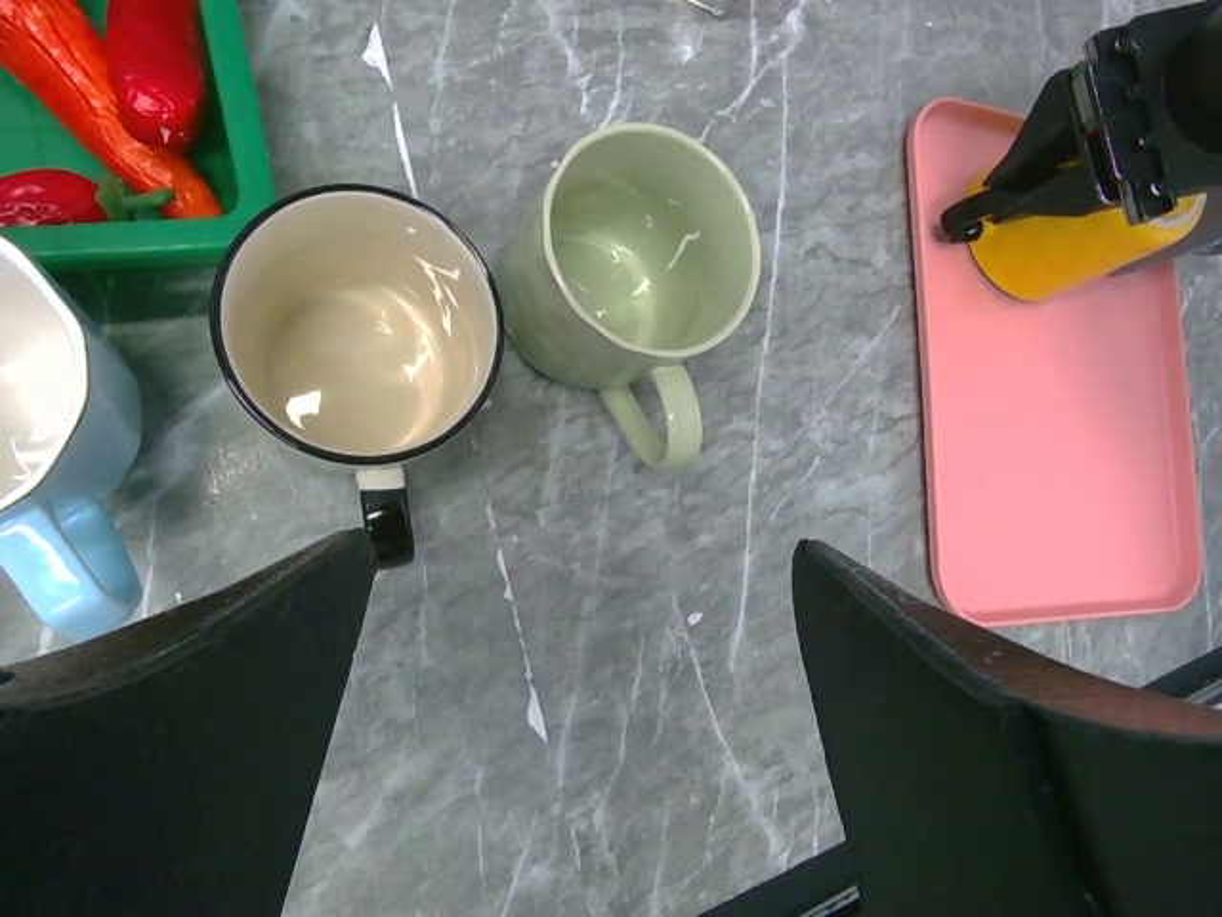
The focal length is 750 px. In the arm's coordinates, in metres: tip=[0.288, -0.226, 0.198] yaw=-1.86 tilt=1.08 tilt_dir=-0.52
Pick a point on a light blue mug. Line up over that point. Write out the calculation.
Light blue mug: pixel (69, 396)
Going straight down, the gripper lands at: (428, 562)
Offset right in the picture ≈ -0.109 m
Offset up in the picture ≈ 0.039 m
Picture right, in the arm's axes = (cos(yaw), sin(yaw)) = (cos(-1.86), sin(-1.86)) = (-0.285, -0.958)
Picture up, in the arm's axes = (-sin(yaw), cos(yaw)) = (0.958, -0.285)
Move = offset right × picture right + offset up × picture up = -0.109 × (-0.285, -0.958) + 0.039 × (0.958, -0.285) = (0.068, 0.093) m
Target = tip + move = (0.288, -0.226) + (0.068, 0.093) = (0.356, -0.133) m
Distance to move = √(0.068² + 0.093²) = 0.115 m
Lined up before moving (within 0.02 m)? 0.115 ≥ 0.02, so no
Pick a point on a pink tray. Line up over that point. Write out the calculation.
Pink tray: pixel (1058, 415)
Going straight down, the gripper lands at: (428, 562)
Offset right in the picture ≈ 0.377 m
Offset up in the picture ≈ 0.096 m
Picture right, in the arm's axes = (cos(yaw), sin(yaw)) = (cos(-1.86), sin(-1.86)) = (-0.285, -0.958)
Picture up, in the arm's axes = (-sin(yaw), cos(yaw)) = (0.958, -0.285)
Move = offset right × picture right + offset up × picture up = 0.377 × (-0.285, -0.958) + 0.096 × (0.958, -0.285) = (-0.015, -0.389) m
Target = tip + move = (0.288, -0.226) + (-0.015, -0.389) = (0.273, -0.615) m
Distance to move = √((-0.015)² + (-0.389)²) = 0.389 m
Lined up before moving (within 0.02 m)? 0.389 ≥ 0.02, so no
